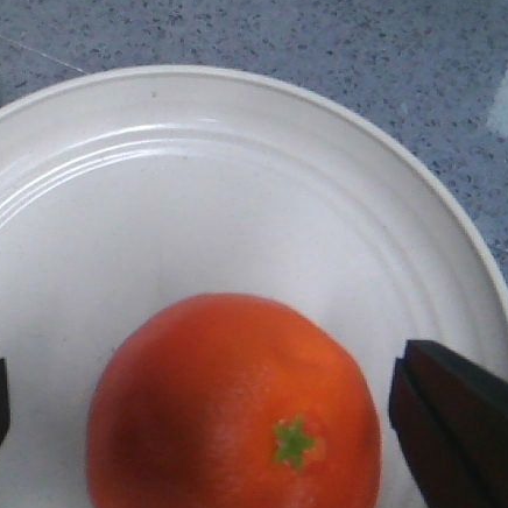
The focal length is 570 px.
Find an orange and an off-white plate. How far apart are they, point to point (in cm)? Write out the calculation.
Orange: pixel (234, 442), depth ≈ 11.1 cm
Off-white plate: pixel (120, 193), depth ≈ 20.0 cm
Difference across the image ≈ 6.6 cm
Depth difference = 20.0 − 11.1 = 8.9 cm
Total distance = √(difference across the image² + depth difference²) = √(6.6² + 8.9²) = 11.1 cm
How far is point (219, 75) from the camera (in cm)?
19.2
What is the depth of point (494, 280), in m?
0.17
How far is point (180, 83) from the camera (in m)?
0.19
